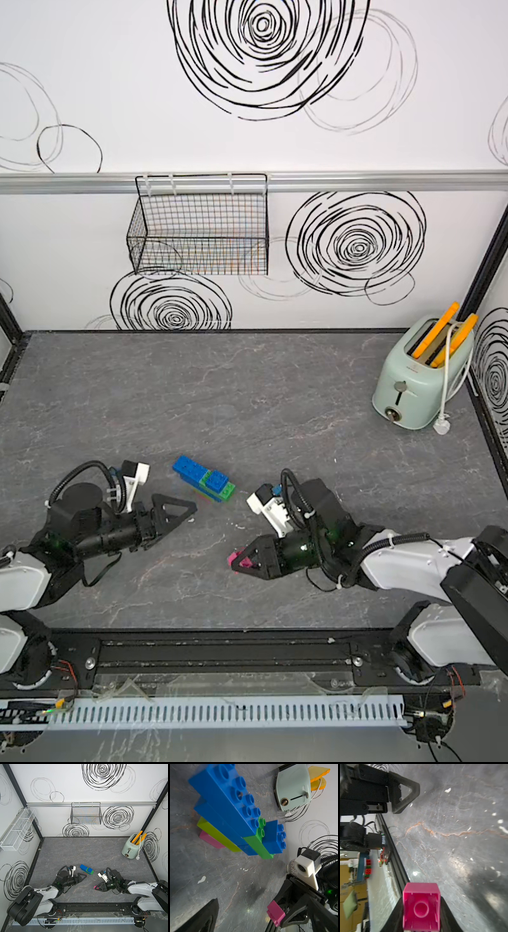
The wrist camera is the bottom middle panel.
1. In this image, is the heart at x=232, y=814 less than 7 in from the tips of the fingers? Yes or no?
yes
